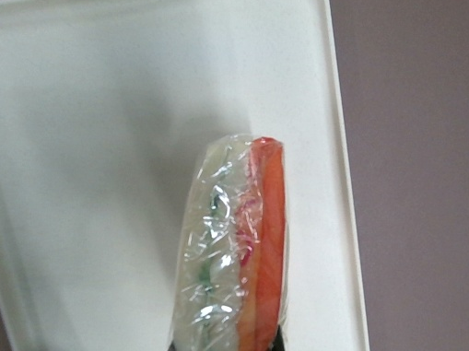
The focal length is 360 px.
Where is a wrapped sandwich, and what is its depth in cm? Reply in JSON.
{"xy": [238, 283], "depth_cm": 12.9}
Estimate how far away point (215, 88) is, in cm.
24.9
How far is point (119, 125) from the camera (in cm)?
25.1
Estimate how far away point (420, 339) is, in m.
0.290
